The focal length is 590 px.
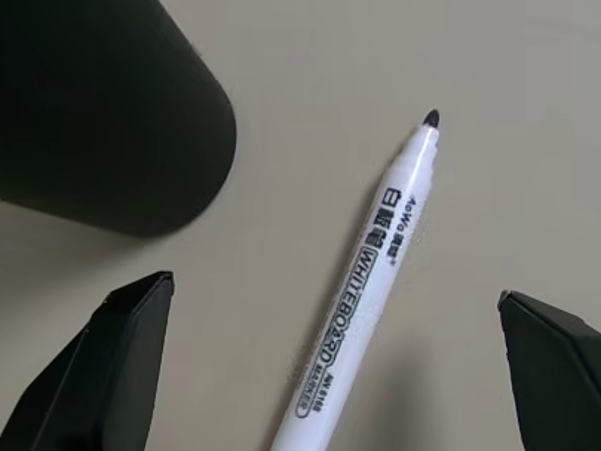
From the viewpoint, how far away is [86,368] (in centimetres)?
9.0

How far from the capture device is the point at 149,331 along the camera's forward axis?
109 millimetres

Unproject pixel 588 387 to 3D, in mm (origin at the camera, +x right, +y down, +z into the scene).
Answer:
(44, 25, 87)

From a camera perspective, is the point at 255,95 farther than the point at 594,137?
Yes

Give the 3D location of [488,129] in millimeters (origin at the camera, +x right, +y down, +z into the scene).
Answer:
(53, -27, 167)

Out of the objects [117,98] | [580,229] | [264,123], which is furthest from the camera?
[264,123]

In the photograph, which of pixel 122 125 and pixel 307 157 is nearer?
pixel 122 125

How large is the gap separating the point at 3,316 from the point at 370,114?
0.474 ft

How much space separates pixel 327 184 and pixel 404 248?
32 millimetres

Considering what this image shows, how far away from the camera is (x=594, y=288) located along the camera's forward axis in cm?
15.1

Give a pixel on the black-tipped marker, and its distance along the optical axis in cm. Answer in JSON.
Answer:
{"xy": [350, 318], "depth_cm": 15.7}

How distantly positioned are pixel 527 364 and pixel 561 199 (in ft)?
0.214

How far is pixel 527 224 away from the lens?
0.521ft

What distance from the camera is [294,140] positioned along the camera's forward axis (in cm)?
18.3

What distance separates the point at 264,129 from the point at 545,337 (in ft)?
0.368

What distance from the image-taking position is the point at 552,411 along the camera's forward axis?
9.7cm

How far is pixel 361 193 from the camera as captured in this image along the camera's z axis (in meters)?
0.174

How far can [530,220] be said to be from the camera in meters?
0.159
